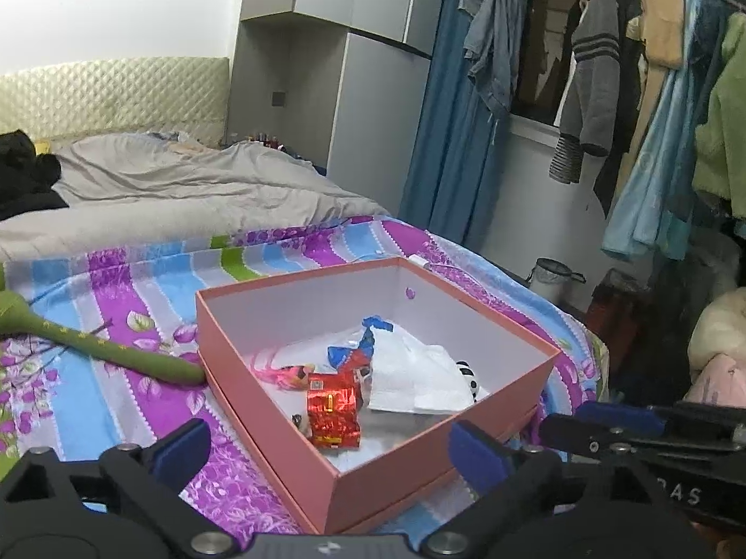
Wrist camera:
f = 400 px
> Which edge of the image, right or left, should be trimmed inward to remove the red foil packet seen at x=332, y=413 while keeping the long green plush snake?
Right.
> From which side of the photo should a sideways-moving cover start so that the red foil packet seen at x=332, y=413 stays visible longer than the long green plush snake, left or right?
Left.
